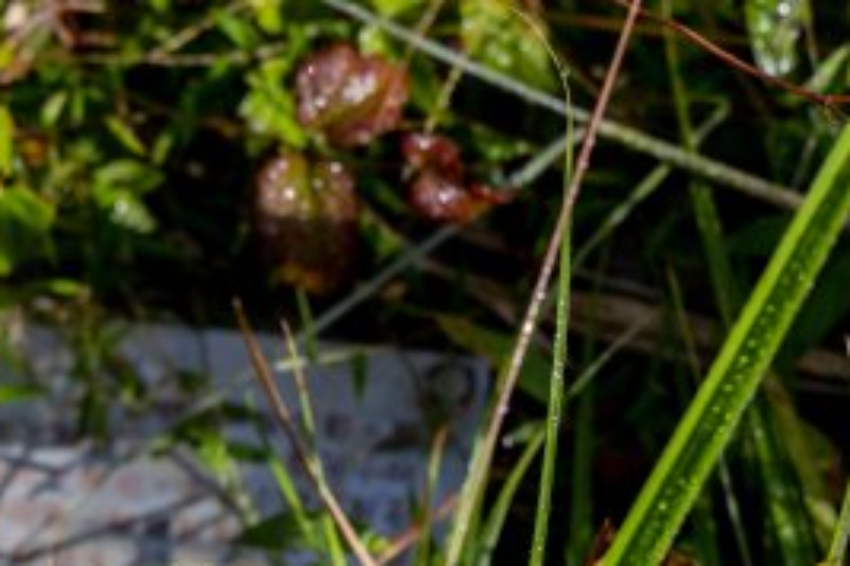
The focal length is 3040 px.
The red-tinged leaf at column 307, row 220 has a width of three centimetres.
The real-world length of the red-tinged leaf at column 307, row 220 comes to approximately four centimetres.
